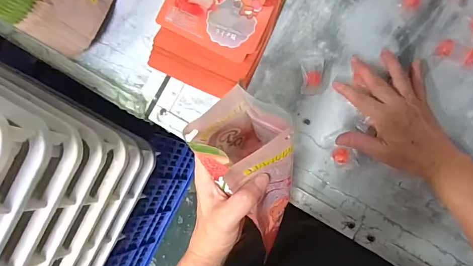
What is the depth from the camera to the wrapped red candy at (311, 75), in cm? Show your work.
Opposite edges: (312, 57), (312, 94)
Real size parallel to the image plane ~ 5.3 cm
Size in the image = 94 - 57 = 37 px
Focal length ~ 360 px
Depth = focal length * real size / size in the image = 360 * 5.3 / 37 = 51.6 cm
